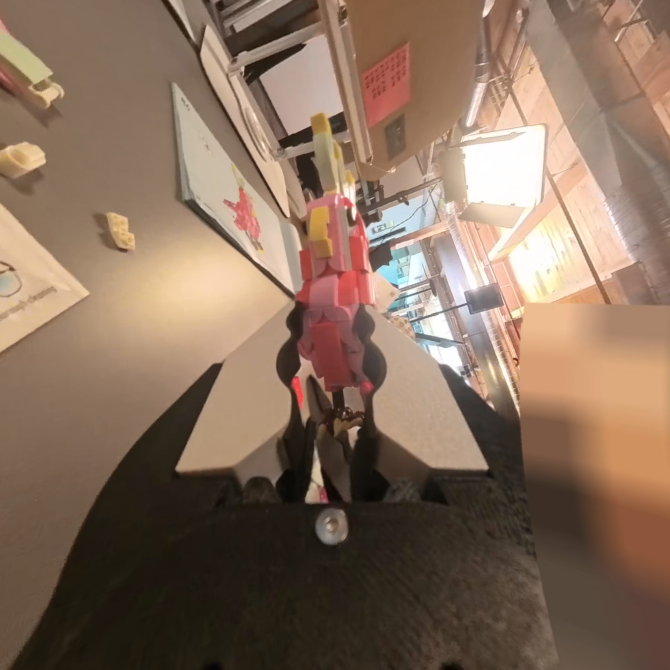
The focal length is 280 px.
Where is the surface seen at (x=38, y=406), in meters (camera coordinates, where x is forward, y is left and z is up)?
(0.089, 0.093, -0.022)

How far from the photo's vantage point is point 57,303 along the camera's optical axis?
4.00 inches

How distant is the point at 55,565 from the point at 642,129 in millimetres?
3121

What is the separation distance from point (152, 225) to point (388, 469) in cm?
17.9

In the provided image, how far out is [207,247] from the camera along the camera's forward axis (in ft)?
0.703

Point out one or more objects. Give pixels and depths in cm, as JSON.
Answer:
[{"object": "grey worktop", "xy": [119, 326], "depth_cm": 12.4}]

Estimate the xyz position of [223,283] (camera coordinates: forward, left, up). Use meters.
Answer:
(0.220, 0.087, 0.040)

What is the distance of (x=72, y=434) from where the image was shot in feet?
0.311

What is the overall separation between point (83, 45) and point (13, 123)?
0.093 meters

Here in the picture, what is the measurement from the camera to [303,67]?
3.973m

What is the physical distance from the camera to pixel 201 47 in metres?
0.327

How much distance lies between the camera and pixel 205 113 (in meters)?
0.289

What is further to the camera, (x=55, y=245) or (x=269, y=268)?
(x=269, y=268)

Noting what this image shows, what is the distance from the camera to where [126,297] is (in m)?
0.132

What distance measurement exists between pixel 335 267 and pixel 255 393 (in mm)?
78

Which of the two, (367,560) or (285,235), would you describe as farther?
(285,235)

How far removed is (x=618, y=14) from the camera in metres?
2.391

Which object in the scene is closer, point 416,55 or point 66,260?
point 66,260
